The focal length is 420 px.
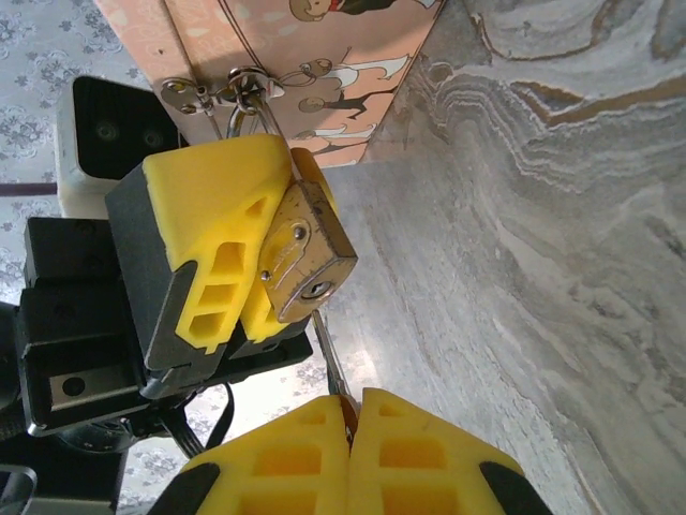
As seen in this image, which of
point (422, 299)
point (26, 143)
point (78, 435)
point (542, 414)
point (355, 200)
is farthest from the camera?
point (26, 143)

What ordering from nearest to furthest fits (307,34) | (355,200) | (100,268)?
1. (307,34)
2. (100,268)
3. (355,200)

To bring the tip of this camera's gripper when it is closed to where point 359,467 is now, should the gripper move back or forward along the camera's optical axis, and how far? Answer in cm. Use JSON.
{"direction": "back", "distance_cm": 3.1}

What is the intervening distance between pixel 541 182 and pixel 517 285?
26 mm

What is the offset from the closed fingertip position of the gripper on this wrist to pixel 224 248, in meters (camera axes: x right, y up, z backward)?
(-0.033, 0.038, -0.018)

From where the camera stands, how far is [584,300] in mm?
76

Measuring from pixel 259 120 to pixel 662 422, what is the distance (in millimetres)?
132

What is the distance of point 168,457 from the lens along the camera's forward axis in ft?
1.948

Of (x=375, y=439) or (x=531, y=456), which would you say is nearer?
(x=375, y=439)

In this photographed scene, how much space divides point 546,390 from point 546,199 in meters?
0.042

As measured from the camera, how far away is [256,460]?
6.7cm

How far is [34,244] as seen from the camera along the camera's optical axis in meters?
0.135

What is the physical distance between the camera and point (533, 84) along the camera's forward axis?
3.22 inches

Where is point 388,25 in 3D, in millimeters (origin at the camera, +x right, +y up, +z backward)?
(13, 66, -118)

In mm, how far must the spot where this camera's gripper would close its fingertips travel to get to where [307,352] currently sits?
87

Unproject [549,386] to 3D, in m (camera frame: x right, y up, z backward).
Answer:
(0.045, -0.028, -0.091)

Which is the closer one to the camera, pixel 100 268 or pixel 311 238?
pixel 311 238

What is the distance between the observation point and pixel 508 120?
0.092 metres

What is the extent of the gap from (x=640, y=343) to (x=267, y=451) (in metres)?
0.063

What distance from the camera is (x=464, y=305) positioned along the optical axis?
0.130m

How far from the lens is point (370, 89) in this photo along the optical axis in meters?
0.156

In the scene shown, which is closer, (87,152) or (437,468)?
(437,468)

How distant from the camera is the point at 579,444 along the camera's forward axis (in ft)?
0.274

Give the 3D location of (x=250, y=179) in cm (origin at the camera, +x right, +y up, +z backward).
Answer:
(-2.4, 2.0, -10.6)

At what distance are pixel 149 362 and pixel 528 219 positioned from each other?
0.347 ft

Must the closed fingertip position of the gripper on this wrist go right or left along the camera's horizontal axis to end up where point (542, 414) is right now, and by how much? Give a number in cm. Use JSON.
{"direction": "right", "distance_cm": 4.4}
